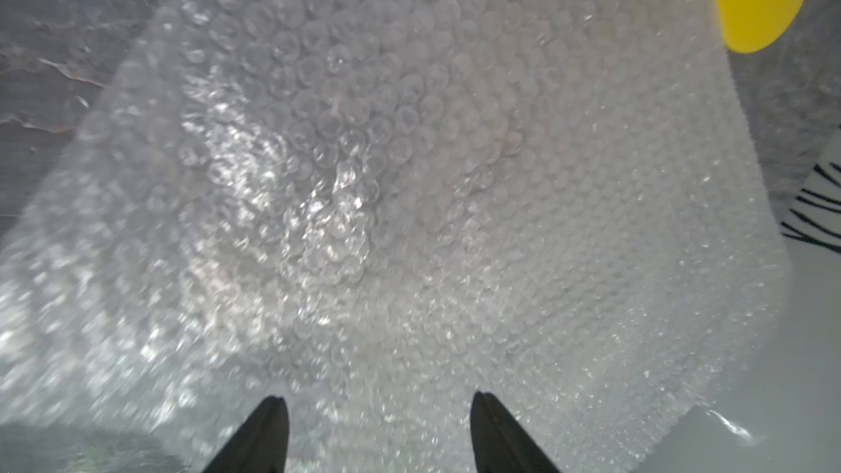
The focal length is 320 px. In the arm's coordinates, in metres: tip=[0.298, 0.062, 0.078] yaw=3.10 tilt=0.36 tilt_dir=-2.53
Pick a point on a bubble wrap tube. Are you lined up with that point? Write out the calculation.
Bubble wrap tube: at (404, 184)
Going straight down, the gripper lands at: (344, 307)
Gap right in the image: about 0.026 m
Gap up in the image: about 0.056 m
Image right, in the arm's axes = (cos(yaw), sin(yaw)) = (cos(3.10), sin(3.10)) = (-0.999, 0.042)
Image up, in the arm's axes = (-sin(yaw), cos(yaw)) = (-0.042, -0.999)
Move = gap right * image right + gap up * image up = 0.026 * (-0.999, 0.042) + 0.056 * (-0.042, -0.999) = (-0.028, -0.055) m
Target = tip + move = (0.298, 0.062) + (-0.028, -0.055) = (0.270, 0.007) m
Length of the move = sqrt((-0.028)^2 + (-0.055)^2) = 0.062 m
Lined up (within 0.02 m)? 0.062 >= 0.02, so no
